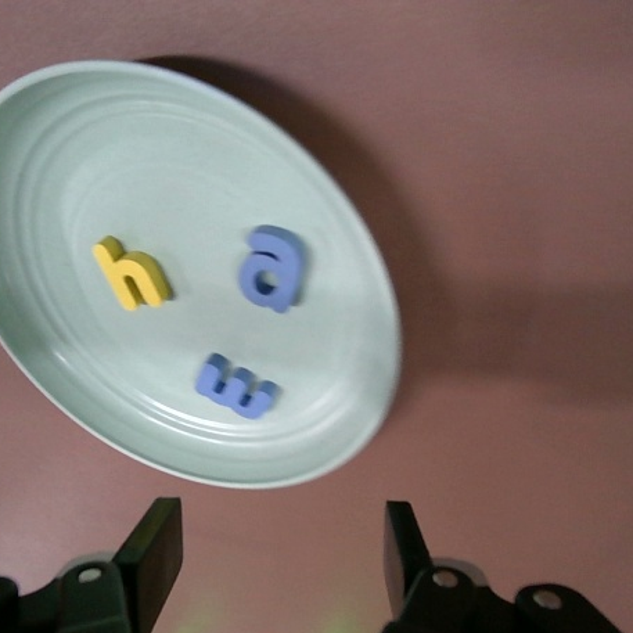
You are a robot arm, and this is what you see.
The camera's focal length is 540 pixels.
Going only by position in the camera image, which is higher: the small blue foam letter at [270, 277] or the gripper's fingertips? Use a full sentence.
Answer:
The small blue foam letter at [270, 277] is higher in the camera image.
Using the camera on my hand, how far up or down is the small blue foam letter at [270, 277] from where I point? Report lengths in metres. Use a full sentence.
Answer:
Measured in the wrist cam image, the small blue foam letter at [270, 277]'s vertical distance from the end effector's aim line is 0.082 meters up.
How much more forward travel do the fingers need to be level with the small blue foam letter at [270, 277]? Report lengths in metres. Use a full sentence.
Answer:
The forward offset of the small blue foam letter at [270, 277] from the gripper's fingertips along the gripper's axis is 0.064 meters.
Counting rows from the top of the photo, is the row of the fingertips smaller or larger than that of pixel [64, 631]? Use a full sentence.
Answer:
The row number is smaller for the fingertips.
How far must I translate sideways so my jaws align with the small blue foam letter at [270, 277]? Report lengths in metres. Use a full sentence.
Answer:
Compared with the fingertips, the small blue foam letter at [270, 277] sits off to the side by 0.008 meters left.
